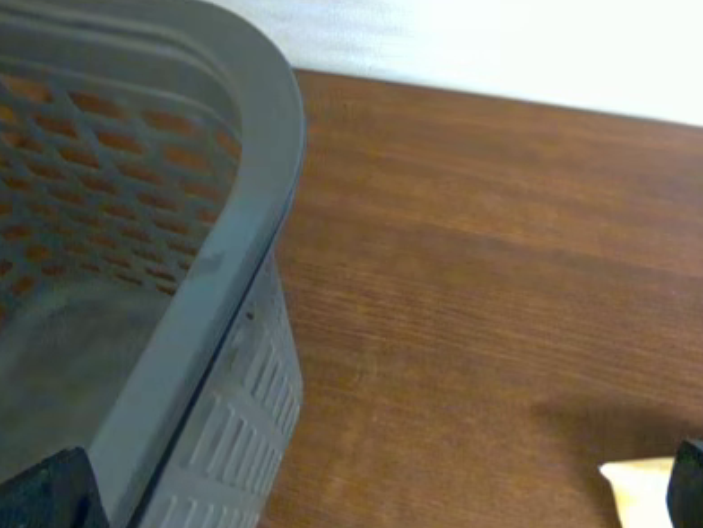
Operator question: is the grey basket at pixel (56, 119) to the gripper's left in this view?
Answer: yep
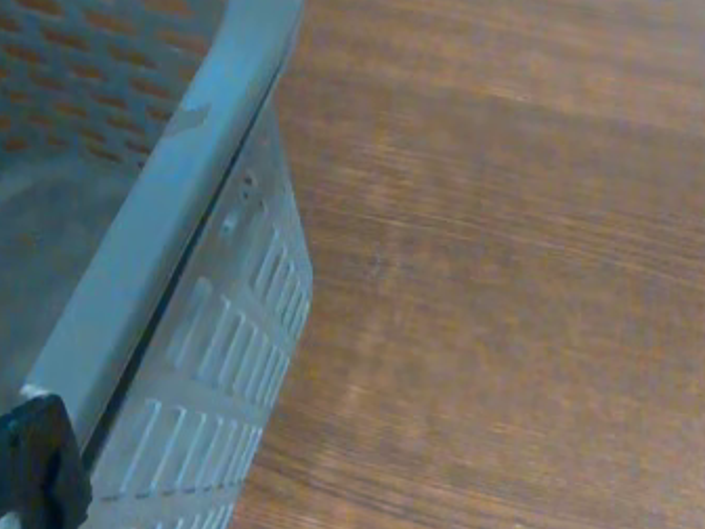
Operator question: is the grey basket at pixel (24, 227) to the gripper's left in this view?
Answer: yep
